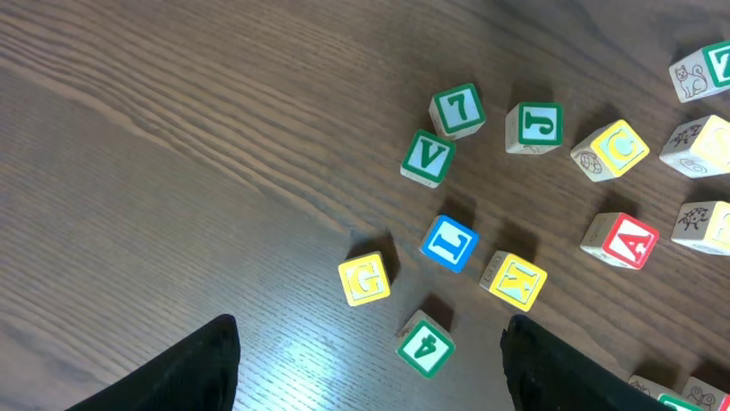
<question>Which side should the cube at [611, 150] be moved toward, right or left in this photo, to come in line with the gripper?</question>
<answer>left</answer>
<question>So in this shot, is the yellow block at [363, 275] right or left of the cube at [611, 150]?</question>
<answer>left</answer>
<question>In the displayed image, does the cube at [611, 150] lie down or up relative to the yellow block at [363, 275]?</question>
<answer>up</answer>
